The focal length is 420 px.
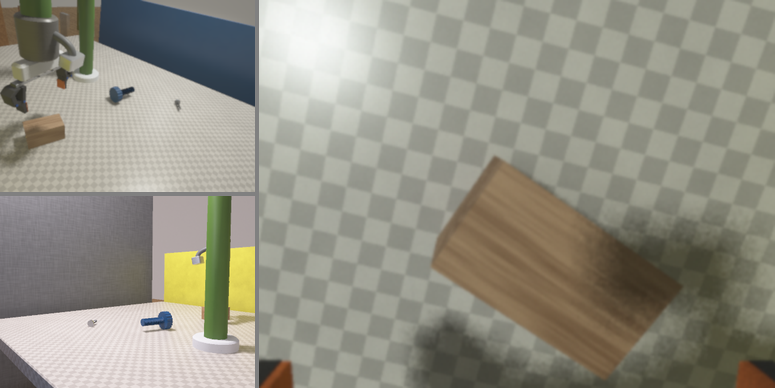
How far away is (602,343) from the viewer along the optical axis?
0.484ft

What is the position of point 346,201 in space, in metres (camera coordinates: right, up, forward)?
(-0.072, -0.003, 0.168)

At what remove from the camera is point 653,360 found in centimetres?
19.7

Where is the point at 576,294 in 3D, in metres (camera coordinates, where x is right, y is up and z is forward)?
(0.019, -0.035, 0.144)

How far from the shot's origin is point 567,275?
0.467ft

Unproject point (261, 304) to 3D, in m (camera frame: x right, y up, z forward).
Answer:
(-0.114, -0.049, 0.169)

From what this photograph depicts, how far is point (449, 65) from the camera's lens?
0.167 metres

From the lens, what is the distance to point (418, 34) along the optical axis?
16.4 centimetres

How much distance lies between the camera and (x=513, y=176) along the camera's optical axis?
0.444 ft

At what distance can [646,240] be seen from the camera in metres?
0.188

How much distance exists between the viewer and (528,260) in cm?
14.0

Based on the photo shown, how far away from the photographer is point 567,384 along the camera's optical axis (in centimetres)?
19.3
